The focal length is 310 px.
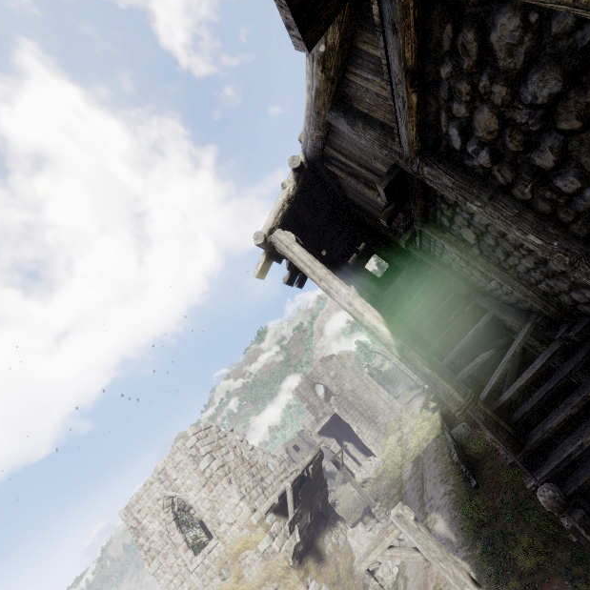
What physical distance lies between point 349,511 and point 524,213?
30079 millimetres

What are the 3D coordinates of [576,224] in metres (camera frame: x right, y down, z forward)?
(2.31, -0.58, 2.51)

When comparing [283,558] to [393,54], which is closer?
[393,54]

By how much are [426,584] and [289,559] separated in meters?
5.30

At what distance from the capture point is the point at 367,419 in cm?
3423

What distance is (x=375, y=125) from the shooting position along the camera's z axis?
11.7 ft

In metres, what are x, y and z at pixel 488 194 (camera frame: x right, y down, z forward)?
(1.90, -0.98, 2.99)

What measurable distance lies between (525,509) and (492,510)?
1.73 meters

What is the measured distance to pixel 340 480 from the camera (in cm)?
3900

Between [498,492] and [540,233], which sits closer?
[540,233]

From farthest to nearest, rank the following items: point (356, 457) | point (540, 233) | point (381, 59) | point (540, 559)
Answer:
1. point (356, 457)
2. point (540, 559)
3. point (540, 233)
4. point (381, 59)

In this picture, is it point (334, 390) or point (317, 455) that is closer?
point (317, 455)

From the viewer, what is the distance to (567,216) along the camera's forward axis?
8.22 feet

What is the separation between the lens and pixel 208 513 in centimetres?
1403

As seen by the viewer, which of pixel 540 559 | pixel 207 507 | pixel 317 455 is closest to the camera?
pixel 540 559

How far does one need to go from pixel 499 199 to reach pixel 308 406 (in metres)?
37.7

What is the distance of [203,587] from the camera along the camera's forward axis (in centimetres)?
1357

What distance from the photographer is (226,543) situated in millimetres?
13496

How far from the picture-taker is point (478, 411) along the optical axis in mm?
5052

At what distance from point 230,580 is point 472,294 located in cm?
1533

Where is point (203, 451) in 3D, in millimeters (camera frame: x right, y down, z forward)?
(-4327, 7411, 14511)

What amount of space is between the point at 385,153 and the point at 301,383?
36.9 metres

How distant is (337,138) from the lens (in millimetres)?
5051
